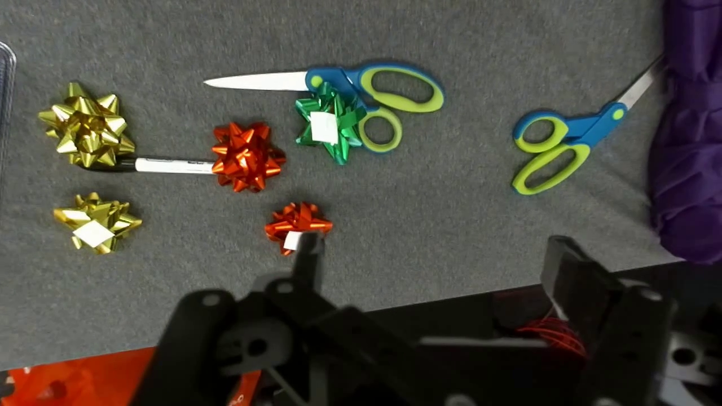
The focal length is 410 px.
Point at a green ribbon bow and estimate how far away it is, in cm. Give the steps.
Pixel: (327, 102)
Endpoints: (295, 104), (359, 136)
Size in pixels = √((359 − 295)² + (136 − 104)²) = 72 px
Actual size ≈ 6.2 cm
Depth = focal length × actual size / size in pixels = 410 × 6.2 / 72 = 35.3 cm
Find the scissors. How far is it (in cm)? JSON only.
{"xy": [350, 80], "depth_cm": 35.6}
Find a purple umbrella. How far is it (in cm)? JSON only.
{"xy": [685, 153], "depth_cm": 38.4}
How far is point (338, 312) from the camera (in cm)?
9.7
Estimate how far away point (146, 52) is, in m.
0.339
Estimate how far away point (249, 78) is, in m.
0.353
